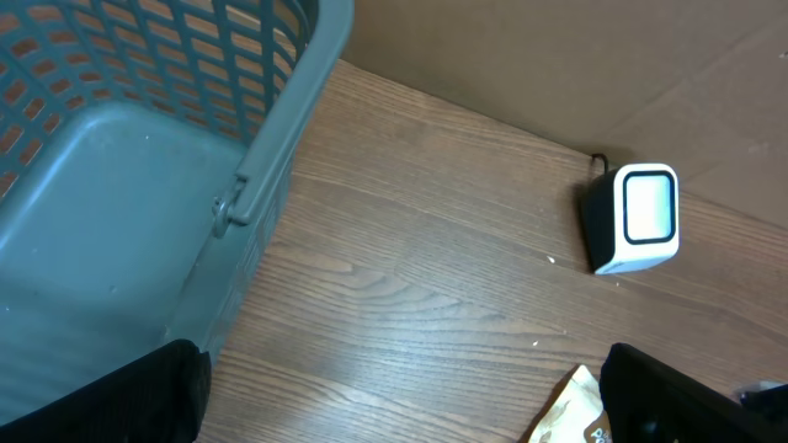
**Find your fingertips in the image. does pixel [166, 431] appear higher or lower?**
Pixel [166, 431] is lower in the image.

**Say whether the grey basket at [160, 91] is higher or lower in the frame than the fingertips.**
In the frame, the grey basket at [160, 91] appears higher than the fingertips.

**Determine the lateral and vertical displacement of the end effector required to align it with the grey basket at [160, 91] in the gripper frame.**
23.4 centimeters to the left and 1.6 centimeters up to line up with the grey basket.

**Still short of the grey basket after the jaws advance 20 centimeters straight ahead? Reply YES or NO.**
YES.

